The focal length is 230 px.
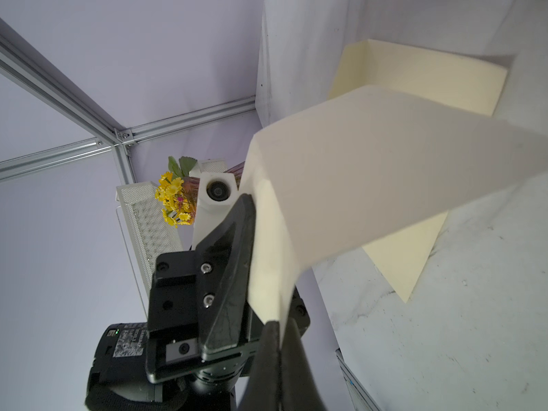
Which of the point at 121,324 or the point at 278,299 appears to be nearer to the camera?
the point at 278,299

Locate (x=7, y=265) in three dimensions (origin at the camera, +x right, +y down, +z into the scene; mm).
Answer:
(-647, 136, 576)

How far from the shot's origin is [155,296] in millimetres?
153

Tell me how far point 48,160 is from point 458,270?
0.835m

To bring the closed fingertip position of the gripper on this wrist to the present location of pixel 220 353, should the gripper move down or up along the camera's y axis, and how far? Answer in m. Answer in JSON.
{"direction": "down", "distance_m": 0.027}

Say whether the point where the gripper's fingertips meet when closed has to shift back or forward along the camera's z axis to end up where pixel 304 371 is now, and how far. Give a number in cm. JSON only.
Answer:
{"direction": "back", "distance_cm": 3.9}

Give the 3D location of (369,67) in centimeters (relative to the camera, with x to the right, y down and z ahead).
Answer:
(8.1, -10.9, 19.0)

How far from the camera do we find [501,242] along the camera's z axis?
0.138m

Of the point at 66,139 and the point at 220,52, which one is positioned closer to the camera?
the point at 220,52

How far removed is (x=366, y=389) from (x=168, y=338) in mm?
529

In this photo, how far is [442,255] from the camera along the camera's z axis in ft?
0.601

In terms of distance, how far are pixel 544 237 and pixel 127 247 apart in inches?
28.50

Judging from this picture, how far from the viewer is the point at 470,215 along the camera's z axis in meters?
0.151

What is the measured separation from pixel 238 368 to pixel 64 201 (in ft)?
2.443

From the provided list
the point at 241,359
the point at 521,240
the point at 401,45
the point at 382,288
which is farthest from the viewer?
the point at 382,288

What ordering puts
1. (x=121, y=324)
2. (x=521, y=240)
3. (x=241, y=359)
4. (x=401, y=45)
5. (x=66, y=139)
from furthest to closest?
(x=66, y=139), (x=121, y=324), (x=401, y=45), (x=521, y=240), (x=241, y=359)

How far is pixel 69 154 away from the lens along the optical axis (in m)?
0.595

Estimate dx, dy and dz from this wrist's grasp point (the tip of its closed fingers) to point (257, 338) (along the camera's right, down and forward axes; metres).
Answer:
(-0.012, 0.020, 0.033)

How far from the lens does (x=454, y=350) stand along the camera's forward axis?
205mm

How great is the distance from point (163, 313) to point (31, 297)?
0.694 metres

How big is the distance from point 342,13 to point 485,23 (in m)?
0.128

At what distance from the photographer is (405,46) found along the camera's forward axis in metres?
0.154

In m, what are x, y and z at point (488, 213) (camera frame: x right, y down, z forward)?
(0.133, 0.004, 0.139)

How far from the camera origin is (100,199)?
611 millimetres

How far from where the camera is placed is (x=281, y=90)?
0.422 meters

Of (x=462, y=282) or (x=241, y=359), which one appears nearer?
(x=241, y=359)

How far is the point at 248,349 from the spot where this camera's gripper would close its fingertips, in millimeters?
47
